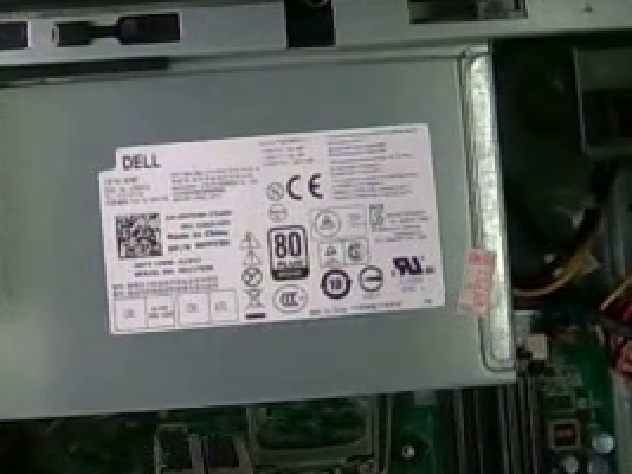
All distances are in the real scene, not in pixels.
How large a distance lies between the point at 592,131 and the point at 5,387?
14.9cm

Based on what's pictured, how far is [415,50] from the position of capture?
0.721 feet

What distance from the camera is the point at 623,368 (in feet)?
1.218

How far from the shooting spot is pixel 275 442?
1.191 ft

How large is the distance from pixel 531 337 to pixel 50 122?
222 millimetres

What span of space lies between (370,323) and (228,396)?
0.120 ft

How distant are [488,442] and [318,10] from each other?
21.9cm

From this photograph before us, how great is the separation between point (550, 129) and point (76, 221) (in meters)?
0.234

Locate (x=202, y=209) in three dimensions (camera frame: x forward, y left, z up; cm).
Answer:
(21.5, 2.6, 0.6)

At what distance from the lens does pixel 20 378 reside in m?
0.210

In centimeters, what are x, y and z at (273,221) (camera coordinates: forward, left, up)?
(21.9, 1.0, 0.4)

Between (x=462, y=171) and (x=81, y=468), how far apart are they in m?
0.202

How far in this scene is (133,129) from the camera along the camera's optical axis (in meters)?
0.210

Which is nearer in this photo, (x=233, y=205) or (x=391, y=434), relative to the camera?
(x=233, y=205)

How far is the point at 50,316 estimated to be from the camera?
0.210m

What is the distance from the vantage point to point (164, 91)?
21.1 centimetres

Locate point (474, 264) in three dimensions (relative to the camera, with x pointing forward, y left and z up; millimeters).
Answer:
(228, -35, -6)

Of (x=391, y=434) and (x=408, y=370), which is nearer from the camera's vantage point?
(x=408, y=370)

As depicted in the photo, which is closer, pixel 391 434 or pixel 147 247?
pixel 147 247

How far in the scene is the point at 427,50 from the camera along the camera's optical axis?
0.723ft

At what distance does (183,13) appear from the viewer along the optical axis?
201 mm
